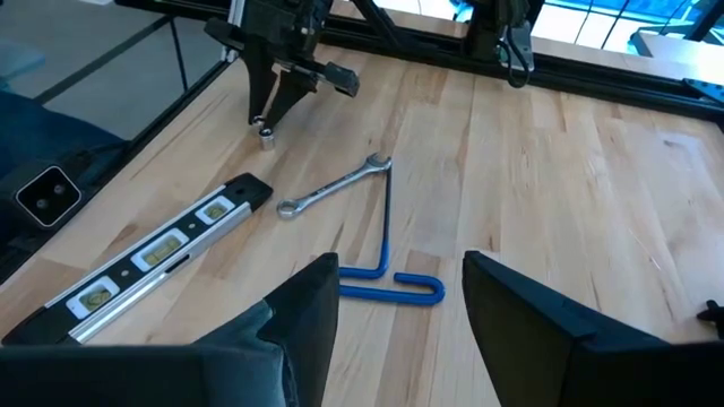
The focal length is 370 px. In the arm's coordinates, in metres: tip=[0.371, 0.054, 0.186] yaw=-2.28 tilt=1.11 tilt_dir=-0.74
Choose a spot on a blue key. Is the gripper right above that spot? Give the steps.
Blue key: at (396, 296)
Where the gripper would land: below the image
Gap right in the image: about 0.027 m
Gap up in the image: about 0.094 m
Image right, in the arm's axes = (cos(yaw), sin(yaw)) = (cos(-2.28), sin(-2.28)) = (-0.651, -0.759)
Image up, in the arm's axes = (-sin(yaw), cos(yaw)) = (0.759, -0.651)
Move = gap right * image right + gap up * image up = 0.027 * (-0.651, -0.759) + 0.094 * (0.759, -0.651) = (0.054, -0.082) m
Target = tip + move = (0.371, 0.054) + (0.054, -0.082) = (0.425, -0.028) m
Distance to move = sqrt(0.054^2 + (-0.082)^2) = 0.098 m
Lined up (within 0.02 m)? 0.098 >= 0.02, so no
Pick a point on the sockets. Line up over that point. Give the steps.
Sockets: at (268, 137)
Where the gripper would land: below the image
Gap right in the image: about -0.115 m
Gap up in the image: about 0.282 m
Image right, in the arm's axes = (cos(yaw), sin(yaw)) = (cos(-2.28), sin(-2.28)) = (-0.651, -0.759)
Image up, in the arm's axes = (-sin(yaw), cos(yaw)) = (0.759, -0.651)
Move = gap right * image right + gap up * image up = -0.115 * (-0.651, -0.759) + 0.282 * (0.759, -0.651) = (0.289, -0.096) m
Target = tip + move = (0.371, 0.054) + (0.289, -0.096) = (0.660, -0.042) m
Distance to move = sqrt(0.289^2 + (-0.096)^2) = 0.305 m
Already lined up (within 0.02 m)? 0.305 >= 0.02, so no
